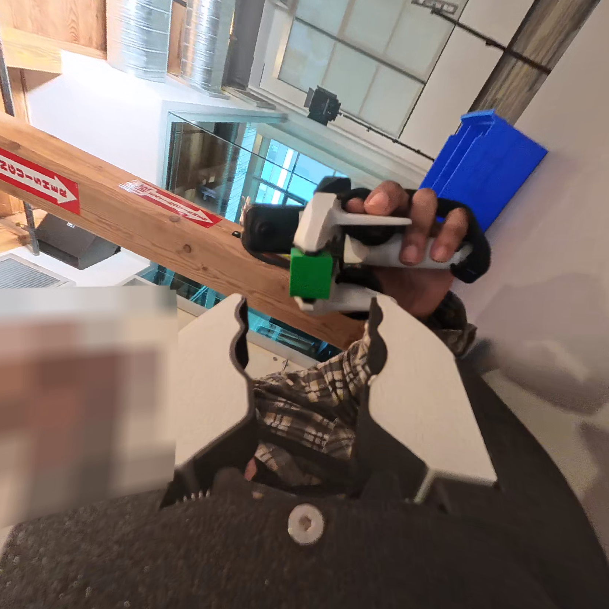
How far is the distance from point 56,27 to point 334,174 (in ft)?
11.406

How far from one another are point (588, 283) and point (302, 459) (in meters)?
0.376

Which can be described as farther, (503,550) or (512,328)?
(512,328)

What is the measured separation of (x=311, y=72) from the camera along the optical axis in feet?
14.709

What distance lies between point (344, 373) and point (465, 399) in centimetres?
37.5

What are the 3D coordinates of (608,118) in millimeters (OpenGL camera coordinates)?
(349, 211, -346)

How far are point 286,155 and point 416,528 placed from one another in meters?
5.438

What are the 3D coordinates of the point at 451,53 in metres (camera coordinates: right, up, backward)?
(1.907, 3.214, -3.981)

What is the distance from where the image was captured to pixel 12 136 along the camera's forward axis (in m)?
0.921

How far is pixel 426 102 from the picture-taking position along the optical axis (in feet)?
13.993

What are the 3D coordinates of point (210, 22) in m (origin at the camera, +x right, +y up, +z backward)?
(-0.799, 2.400, -2.695)

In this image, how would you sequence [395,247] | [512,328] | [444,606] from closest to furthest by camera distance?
[444,606] < [395,247] < [512,328]

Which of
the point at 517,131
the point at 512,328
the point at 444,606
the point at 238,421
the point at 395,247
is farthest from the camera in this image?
the point at 517,131

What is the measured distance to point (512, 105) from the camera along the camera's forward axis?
2.896 m

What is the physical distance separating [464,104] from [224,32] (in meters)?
3.189

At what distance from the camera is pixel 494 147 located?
43.2 centimetres

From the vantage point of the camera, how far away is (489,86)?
12.971 ft

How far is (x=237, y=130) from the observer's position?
4152 mm

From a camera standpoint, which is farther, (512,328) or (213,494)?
(512,328)

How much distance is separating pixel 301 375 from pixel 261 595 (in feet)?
1.514

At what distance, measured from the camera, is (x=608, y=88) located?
37.2 centimetres

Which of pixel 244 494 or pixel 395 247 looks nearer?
pixel 244 494

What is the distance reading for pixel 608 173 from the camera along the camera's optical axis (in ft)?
1.001
